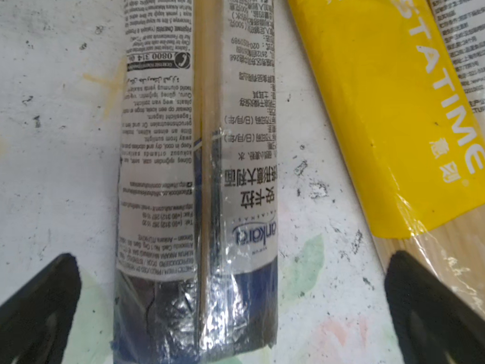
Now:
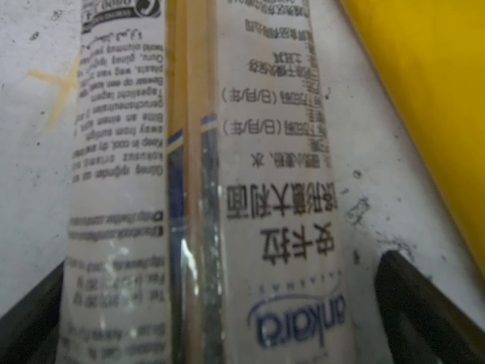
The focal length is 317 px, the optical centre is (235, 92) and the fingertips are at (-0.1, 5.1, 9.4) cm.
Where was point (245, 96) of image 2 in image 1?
[236, 120]
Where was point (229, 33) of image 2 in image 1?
[230, 81]
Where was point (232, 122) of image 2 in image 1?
[229, 135]
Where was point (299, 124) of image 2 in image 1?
[263, 135]
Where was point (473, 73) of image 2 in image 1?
[368, 100]
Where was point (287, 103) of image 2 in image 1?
[258, 123]
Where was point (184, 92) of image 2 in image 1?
[203, 116]
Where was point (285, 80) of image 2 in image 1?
[258, 109]
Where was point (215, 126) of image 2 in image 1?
[220, 137]
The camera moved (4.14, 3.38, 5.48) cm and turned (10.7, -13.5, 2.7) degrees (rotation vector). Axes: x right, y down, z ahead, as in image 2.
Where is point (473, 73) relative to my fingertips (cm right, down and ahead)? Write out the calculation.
Same point in image 1: (368, 100)
Lens distortion: small
With the camera's turn undone = (368, 100) rotated by (-10.7, 13.5, -2.7) degrees = (474, 157)
Shift in y = 157 - 73 = 84 px
Pixels from centre = 157 - 92 = 65 px
Depth = (focal length · move down - pixels from centre · move ahead) / shift = (317 · 3.38 - 65 · 5.48) / 84 = (1071.46 - 356.2) / 84 = 715.26 / 84 = 8.5 cm
Right of the camera = (x - centre x) · depth / focal length = (473 - 235) · 8.5 / 317 = 6.4 cm
Down from the camera = (y - centre y) · depth / focal length = (73 - 92) · 8.5 / 317 = -0.5 cm
Offset = (right, down, depth) - fingertips = (6.4, -0.5, 8.5) - (-0.1, 5.1, 9.4) = (6.5, -5.6, -0.9) cm
Is that point where the fingertips would close? no
